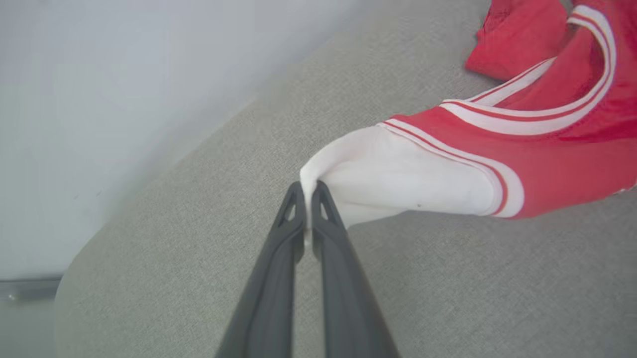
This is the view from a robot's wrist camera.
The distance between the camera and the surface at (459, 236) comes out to 20.3 centimeters.
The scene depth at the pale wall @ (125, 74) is 35.6 centimeters.
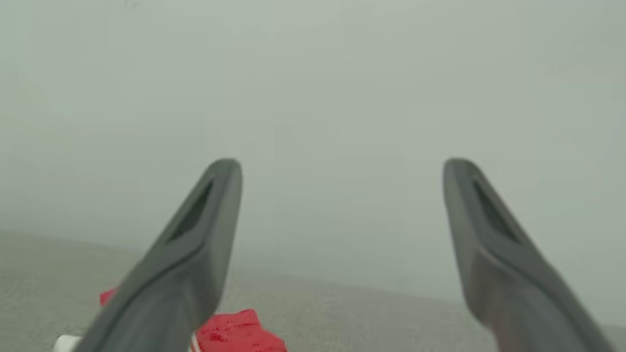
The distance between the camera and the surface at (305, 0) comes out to 62.0 centimeters.
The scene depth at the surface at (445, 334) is 44.3 centimeters.
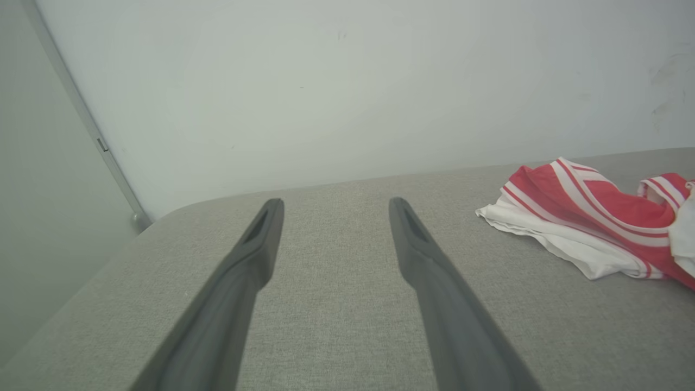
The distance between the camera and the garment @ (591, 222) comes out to 24.7 centimeters.
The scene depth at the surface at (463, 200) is 37.2 centimeters.
